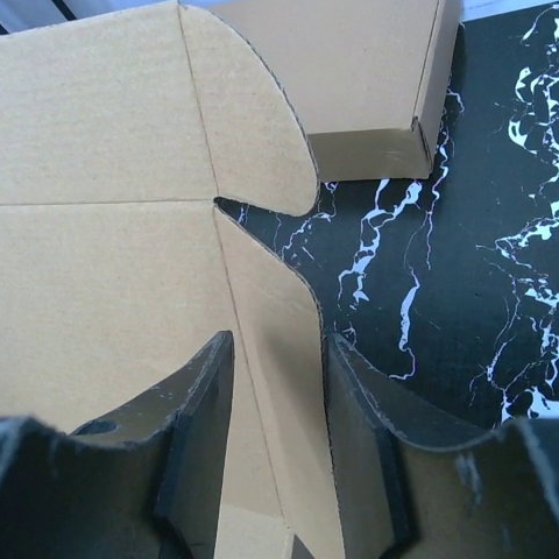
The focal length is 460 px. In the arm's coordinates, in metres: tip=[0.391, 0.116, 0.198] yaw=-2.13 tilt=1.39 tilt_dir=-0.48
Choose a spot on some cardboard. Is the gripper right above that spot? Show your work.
Cardboard: at (75, 261)
Where the gripper would land: (295, 358)
Gap right in the image ≈ -0.087 m
Gap up in the image ≈ 0.046 m
Image right, in the arm's axes = (cos(yaw), sin(yaw)) = (cos(-2.13), sin(-2.13)) = (-0.531, -0.848)
Image up, in the arm's axes = (-sin(yaw), cos(yaw)) = (0.848, -0.531)
Move = gap right × image right + gap up × image up = -0.087 × (-0.531, -0.848) + 0.046 × (0.848, -0.531) = (0.085, 0.049) m
New position = tip + move = (0.391, 0.116) + (0.085, 0.049) = (0.476, 0.165) m
Distance to move = √(0.085² + 0.049²) = 0.098 m
Lined up (within 0.02 m)? 0.098 ≥ 0.02, so no
